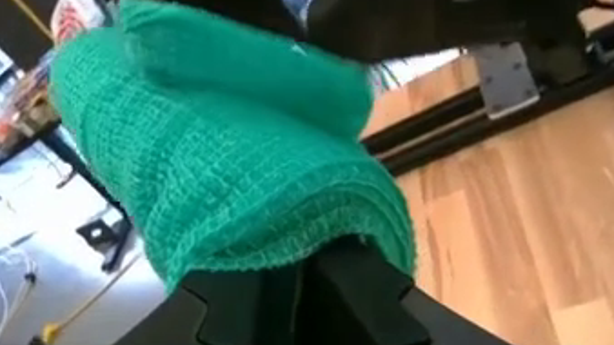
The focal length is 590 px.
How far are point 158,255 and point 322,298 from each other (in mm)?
31

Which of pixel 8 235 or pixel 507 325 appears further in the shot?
pixel 8 235

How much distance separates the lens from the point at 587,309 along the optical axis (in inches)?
18.25

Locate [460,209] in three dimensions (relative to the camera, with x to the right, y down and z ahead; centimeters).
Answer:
(14.4, 3.5, 59.8)

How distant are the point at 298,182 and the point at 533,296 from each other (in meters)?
0.450

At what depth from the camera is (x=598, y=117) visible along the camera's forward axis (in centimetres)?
58.1

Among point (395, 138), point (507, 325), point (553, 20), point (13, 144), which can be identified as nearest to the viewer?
point (553, 20)

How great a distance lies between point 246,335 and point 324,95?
0.209ft

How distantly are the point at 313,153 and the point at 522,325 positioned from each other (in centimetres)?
43.6

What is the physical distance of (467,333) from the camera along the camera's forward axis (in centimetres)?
6.6

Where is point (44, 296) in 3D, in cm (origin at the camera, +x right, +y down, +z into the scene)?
(-143.7, 68.6, 306.1)

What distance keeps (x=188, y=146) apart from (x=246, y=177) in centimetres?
1.5

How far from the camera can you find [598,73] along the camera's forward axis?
60.0 centimetres

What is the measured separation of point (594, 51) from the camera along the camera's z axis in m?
0.611

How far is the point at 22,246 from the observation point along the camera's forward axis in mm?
3808

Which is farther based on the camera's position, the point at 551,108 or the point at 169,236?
the point at 551,108

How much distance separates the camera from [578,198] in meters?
0.531

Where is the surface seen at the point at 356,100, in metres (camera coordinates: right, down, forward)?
(0.009, -0.014, 0.118)

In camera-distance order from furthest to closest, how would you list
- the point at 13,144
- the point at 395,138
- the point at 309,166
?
the point at 13,144, the point at 395,138, the point at 309,166

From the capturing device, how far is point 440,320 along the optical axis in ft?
0.228

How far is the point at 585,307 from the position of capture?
464mm

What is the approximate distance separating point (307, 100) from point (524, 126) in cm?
55.4

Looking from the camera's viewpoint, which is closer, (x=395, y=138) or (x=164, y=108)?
(x=164, y=108)
